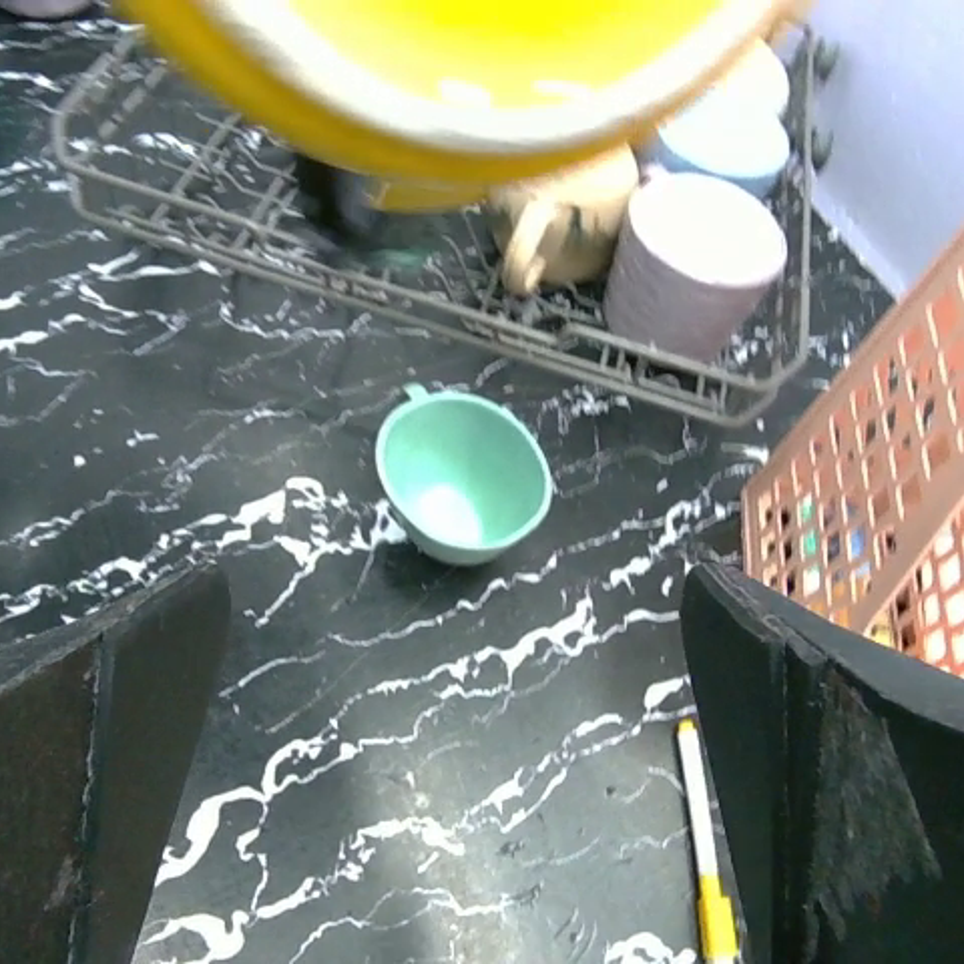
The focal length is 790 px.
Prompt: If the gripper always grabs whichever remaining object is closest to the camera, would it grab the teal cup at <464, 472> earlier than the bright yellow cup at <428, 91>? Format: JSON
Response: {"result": "no"}

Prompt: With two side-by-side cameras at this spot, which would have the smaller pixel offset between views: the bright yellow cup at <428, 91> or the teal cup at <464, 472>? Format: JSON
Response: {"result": "the teal cup"}

